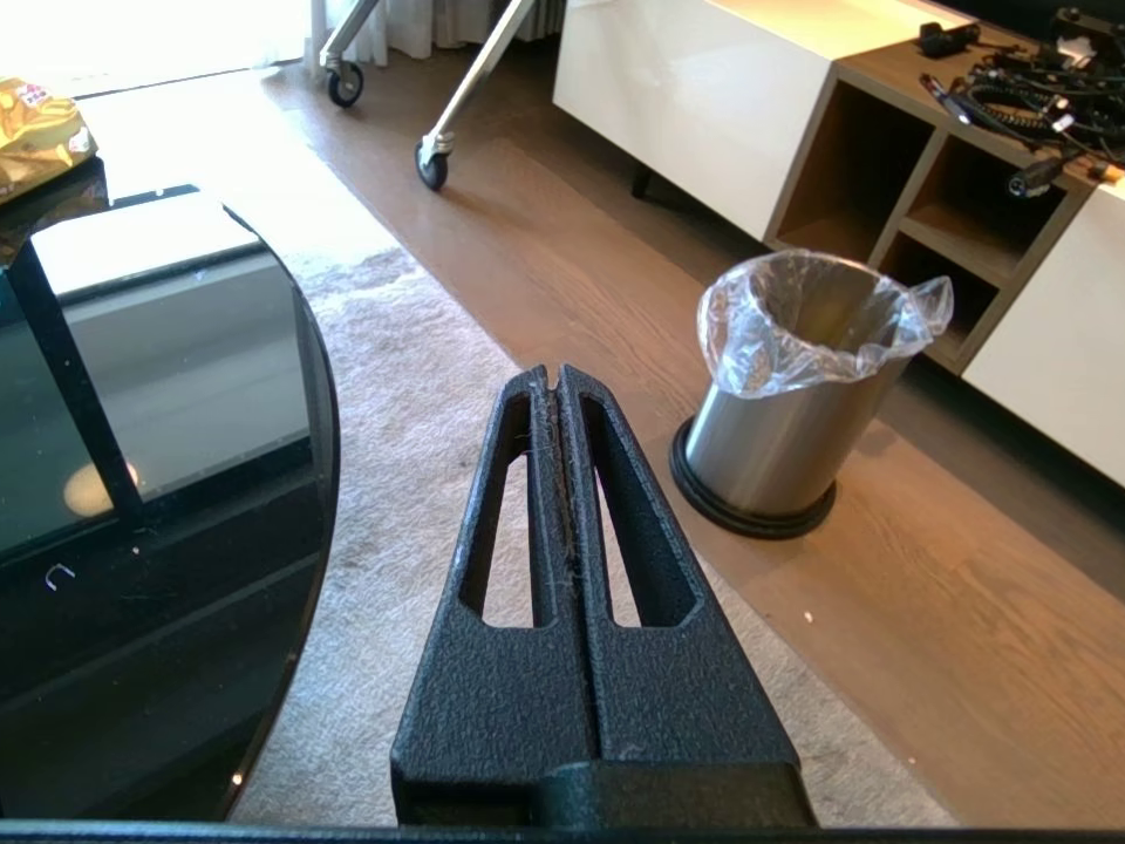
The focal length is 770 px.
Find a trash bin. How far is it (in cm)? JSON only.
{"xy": [811, 353], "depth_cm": 79.7}
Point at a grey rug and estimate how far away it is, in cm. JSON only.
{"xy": [406, 341], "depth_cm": 124.0}
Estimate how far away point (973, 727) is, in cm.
86.5
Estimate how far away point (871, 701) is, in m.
0.88
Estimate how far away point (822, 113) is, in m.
1.13
